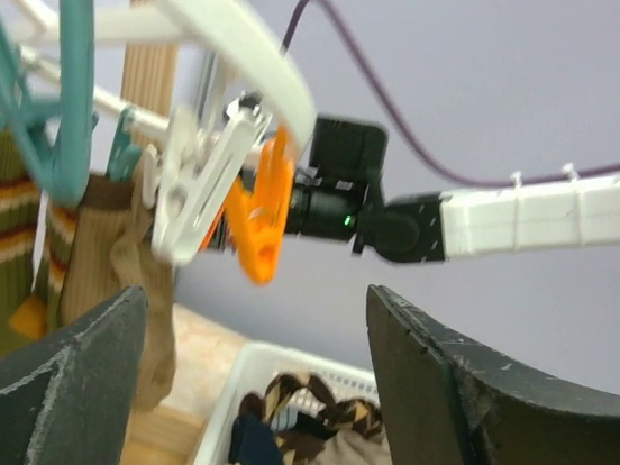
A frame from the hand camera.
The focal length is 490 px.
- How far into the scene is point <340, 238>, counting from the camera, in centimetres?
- 47.7 centimetres or so.
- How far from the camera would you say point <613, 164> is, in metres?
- 0.719 metres or so.
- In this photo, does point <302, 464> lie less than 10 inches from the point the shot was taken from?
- nope
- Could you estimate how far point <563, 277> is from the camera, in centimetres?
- Roughly 76.6 centimetres from the viewpoint.
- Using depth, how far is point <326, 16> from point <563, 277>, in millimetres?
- Best guess: 562 millimetres.
